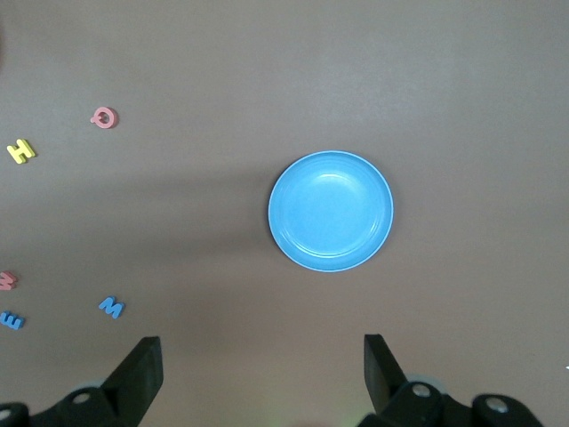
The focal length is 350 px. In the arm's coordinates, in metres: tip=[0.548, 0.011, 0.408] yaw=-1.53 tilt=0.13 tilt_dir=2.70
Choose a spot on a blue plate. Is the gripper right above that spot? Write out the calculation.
Blue plate: pixel (331, 204)
Where the gripper would land: (292, 194)
Gap right in the picture: about 0.063 m
Gap up in the picture: about -0.016 m
Picture right, in the arm's axes = (cos(yaw), sin(yaw)) = (cos(-1.53), sin(-1.53)) = (0.041, -0.999)
Picture up, in the arm's axes = (-sin(yaw), cos(yaw)) = (0.999, 0.041)
Move = gap right * picture right + gap up * picture up = 0.063 * (0.041, -0.999) + (-0.016) * (0.999, 0.041) = (-0.013, -0.064) m
Target = tip + move = (0.548, 0.011) + (-0.013, -0.064) = (0.535, -0.053) m
Distance to move = sqrt((-0.013)^2 + (-0.064)^2) = 0.065 m
Lined up (within 0.02 m)? 0.065 >= 0.02, so no
